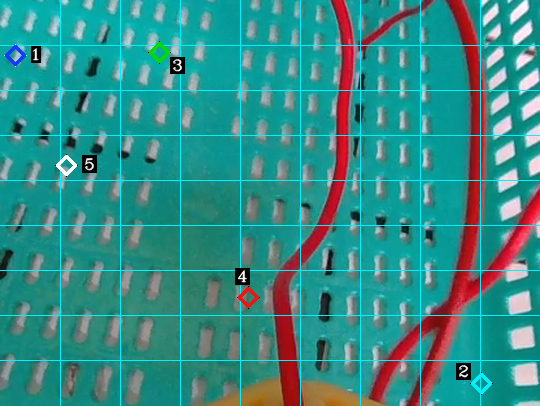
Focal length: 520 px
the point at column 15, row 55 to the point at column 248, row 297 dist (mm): 121
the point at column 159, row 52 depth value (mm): 194
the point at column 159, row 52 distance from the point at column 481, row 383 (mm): 160
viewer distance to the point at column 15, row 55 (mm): 187
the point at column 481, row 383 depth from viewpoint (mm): 156
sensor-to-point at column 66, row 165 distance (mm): 170
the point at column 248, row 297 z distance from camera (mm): 160
